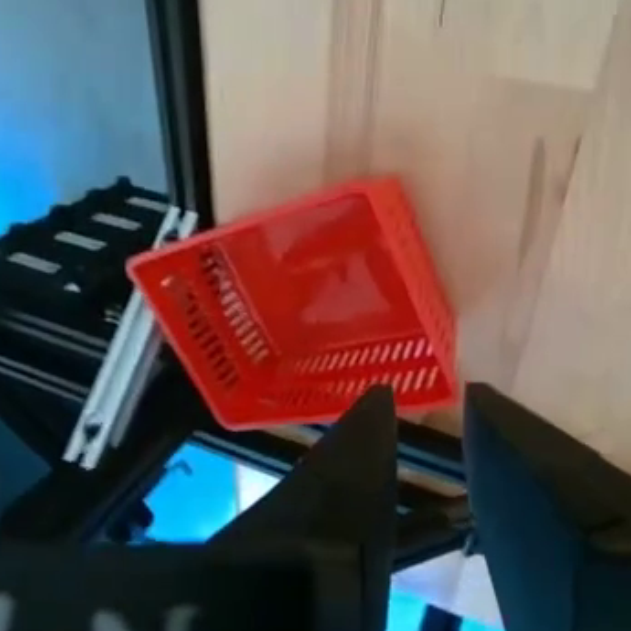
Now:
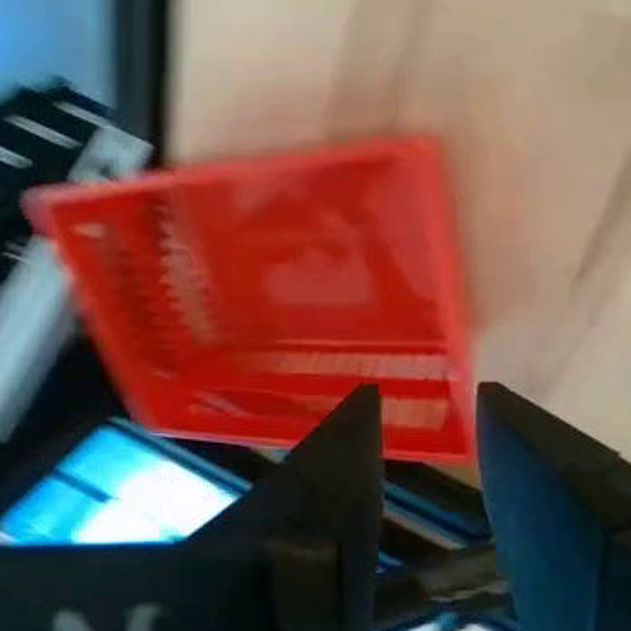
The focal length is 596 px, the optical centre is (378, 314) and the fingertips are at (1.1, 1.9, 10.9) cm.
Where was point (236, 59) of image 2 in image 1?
[252, 141]
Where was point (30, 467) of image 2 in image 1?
[143, 464]
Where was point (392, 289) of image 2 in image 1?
[385, 294]
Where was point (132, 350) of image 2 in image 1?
[206, 368]
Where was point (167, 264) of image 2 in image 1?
[221, 299]
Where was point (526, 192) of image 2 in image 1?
[469, 202]
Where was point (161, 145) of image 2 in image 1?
[211, 215]
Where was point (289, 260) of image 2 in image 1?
[308, 283]
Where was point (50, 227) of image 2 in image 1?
[135, 283]
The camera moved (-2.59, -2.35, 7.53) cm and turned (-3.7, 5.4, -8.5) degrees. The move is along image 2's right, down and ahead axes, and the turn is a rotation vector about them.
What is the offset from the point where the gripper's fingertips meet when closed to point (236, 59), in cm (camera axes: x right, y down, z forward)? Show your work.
Match in image 1: (252, 141)
Lens distortion: small
With the camera's turn undone = (252, 141) rotated by (3.7, -5.4, 8.5) degrees = (220, 72)
Shift in x = 220 - 236 = -16 px
Pixels from centre = 220 - 378 = -158 px
Depth = (focal length · move right - pixels from centre · move ahead) / shift = (596 · (-2.59) - (-158) · 7.53) / (-16) = (-1543.64 - (-1189.74)) / (-16) = -353.9 / (-16) = 22.1 cm
Right of the camera = (x - centre x) · depth / focal length = (236 - 378) · 22.1 / 596 = -5.3 cm
Down from the camera = (y - centre y) · depth / focal length = (59 - 314) · 22.1 / 596 = -9.5 cm
Offset = (right, down, depth) - fingertips = (-5.3, -9.5, 22.1) - (1.1, 1.9, 10.9) = (-6.4, -11.4, 11.2) cm
Between the fingers? no
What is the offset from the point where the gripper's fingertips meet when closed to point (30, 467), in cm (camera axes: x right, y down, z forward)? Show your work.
Match in image 1: (143, 464)
Lens distortion: small
With the camera's turn undone = (143, 464) rotated by (3.7, -5.4, 8.5) degrees = (61, 388)
Shift in y = 388 - 467 = -79 px
Pixels from centre = 388 - 314 = 74 px
Depth = (focal length · move down - pixels from centre · move ahead) / shift = (596 · (-2.35) - 74 · 7.53) / (-79) = (-1400.6 - 557.22) / (-79) = -1957.82 / (-79) = 24.8 cm
Right of the camera ≈ -14.7 cm
Down from the camera ≈ 6.4 cm
Offset = (right, down, depth) - fingertips = (-14.7, 6.4, 24.8) - (1.1, 1.9, 10.9) = (-15.8, 4.5, 13.9) cm
Between the fingers? no
